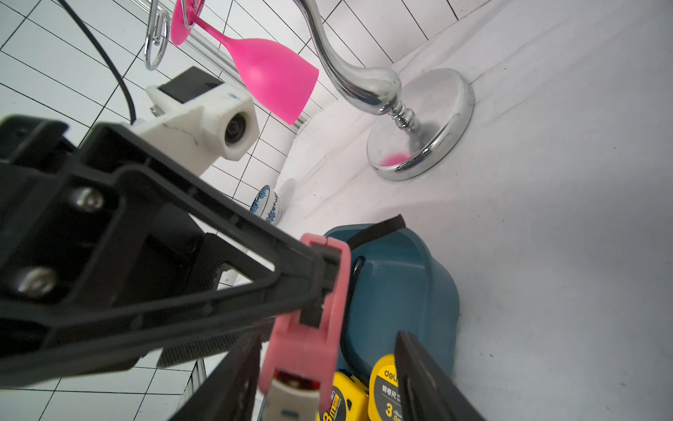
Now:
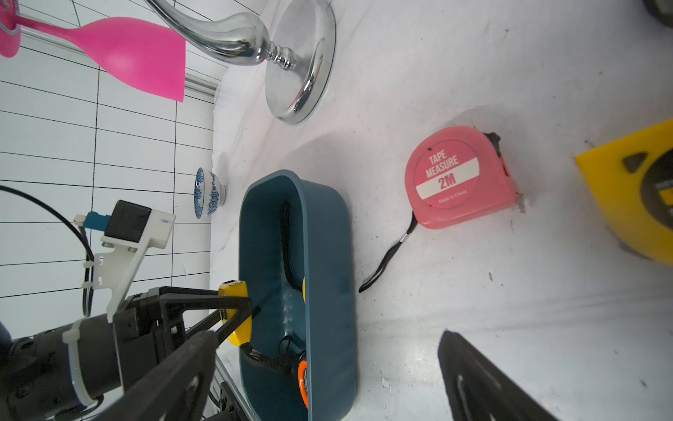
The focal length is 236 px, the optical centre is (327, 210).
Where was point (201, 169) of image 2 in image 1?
[267, 187]
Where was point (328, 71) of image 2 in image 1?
[454, 144]
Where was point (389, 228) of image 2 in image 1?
[517, 353]
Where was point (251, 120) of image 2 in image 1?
[335, 160]
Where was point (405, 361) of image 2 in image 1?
out of view
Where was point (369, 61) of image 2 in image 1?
[518, 149]
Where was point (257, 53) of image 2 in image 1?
[382, 105]
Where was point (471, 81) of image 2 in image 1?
out of view
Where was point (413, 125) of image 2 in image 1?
[585, 240]
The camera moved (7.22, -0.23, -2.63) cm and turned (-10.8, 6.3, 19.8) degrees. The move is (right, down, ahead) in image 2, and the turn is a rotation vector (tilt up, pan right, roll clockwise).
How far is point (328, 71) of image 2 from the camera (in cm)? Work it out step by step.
Same point in image 1: (454, 144)
Lens distortion: small, but non-square pixels can throw off triangulation
Estimated depth ≈ 28.4 cm
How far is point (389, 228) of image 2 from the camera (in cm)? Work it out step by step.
Same point in image 1: (517, 353)
Lens distortion: small, but non-square pixels can throw off triangulation
Estimated depth ≈ 20.8 cm
